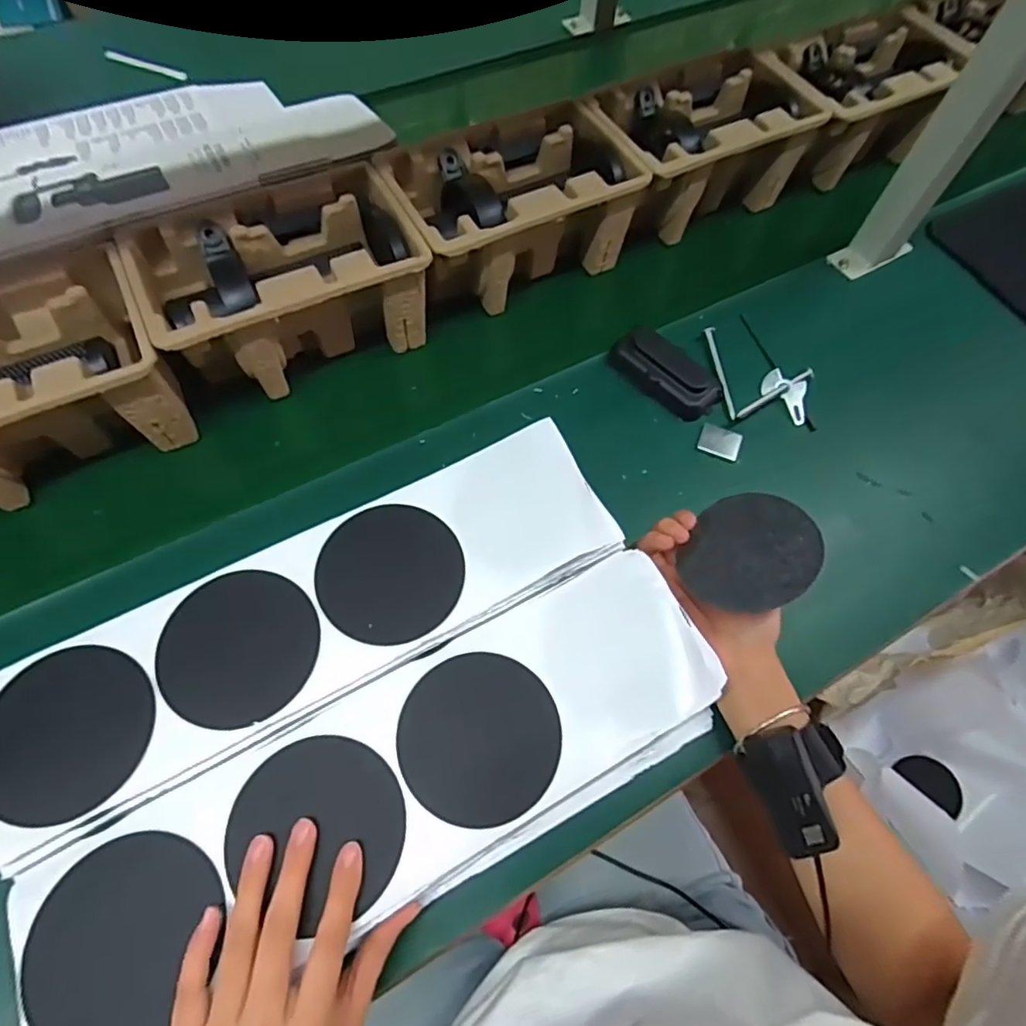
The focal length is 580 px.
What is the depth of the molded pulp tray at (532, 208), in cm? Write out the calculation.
Endpoints: (433, 260), (652, 173)
Actual size ≈ 23.7 cm
Size in the image = √((652 − 433)² + (260 − 173)²) = 236 px
Distance from the camera = focal length × actual size / size in the image = 580 × 23.7 / 236 = 58.2 cm
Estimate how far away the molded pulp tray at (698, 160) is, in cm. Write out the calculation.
Endpoints: (638, 160), (822, 97)
Actual size ≈ 21.6 cm
Size in the image = √((822 − 638)² + (160 − 97)²) = 194 px
Distance from the camera = focal length × actual size / size in the image = 580 × 21.6 / 194 = 64.6 cm
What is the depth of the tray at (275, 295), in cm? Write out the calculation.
Endpoints: (147, 333), (424, 241)
Actual size ≈ 26.4 cm
Size in the image = √((424 − 147)² + (333 − 241)²) = 292 px
Distance from the camera = focal length × actual size / size in the image = 580 × 26.4 / 292 = 52.4 cm
